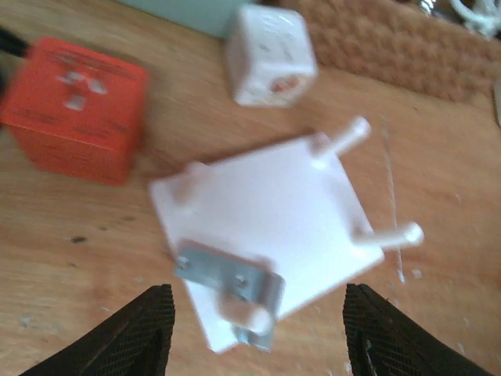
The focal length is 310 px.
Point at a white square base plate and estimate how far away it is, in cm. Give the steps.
Pixel: (270, 207)
Edge pixels: (233, 157), (302, 305)
Span in pixels = sqrt((302 - 233)^2 + (305 - 157)^2) = 163 px
Actual span ≈ 12.2 cm
Depth = focal length * actual span / span in pixels = 310 * 12.2 / 163 = 23.2 cm
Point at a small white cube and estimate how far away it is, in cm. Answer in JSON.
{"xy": [270, 56], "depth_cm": 22.3}
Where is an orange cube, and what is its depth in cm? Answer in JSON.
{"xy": [74, 110], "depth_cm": 16.2}
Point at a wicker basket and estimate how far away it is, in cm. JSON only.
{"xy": [391, 47], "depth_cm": 28.2}
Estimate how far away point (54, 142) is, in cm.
16.1
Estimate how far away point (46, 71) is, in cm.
16.3
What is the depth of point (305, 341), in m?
0.229
